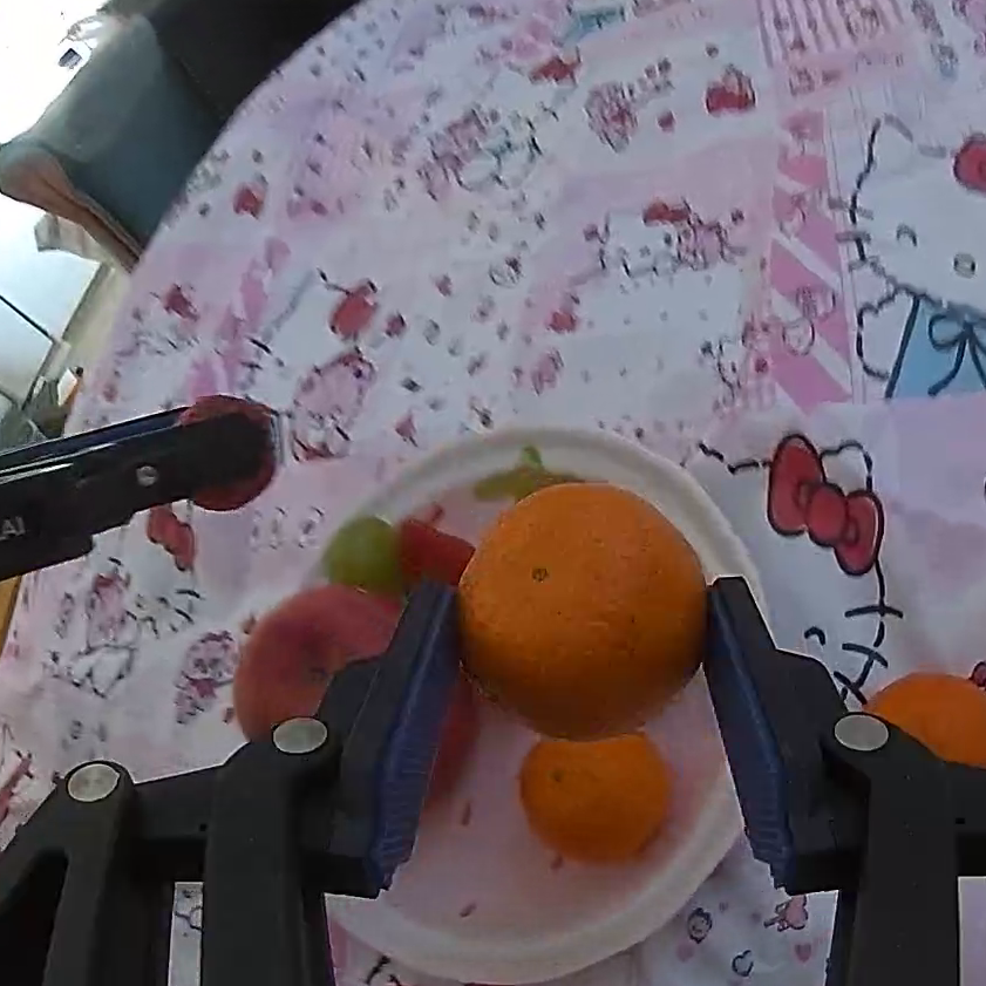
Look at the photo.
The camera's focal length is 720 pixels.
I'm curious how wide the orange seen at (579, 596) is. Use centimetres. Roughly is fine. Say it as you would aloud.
four centimetres
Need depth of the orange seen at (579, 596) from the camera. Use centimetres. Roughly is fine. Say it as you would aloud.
eleven centimetres
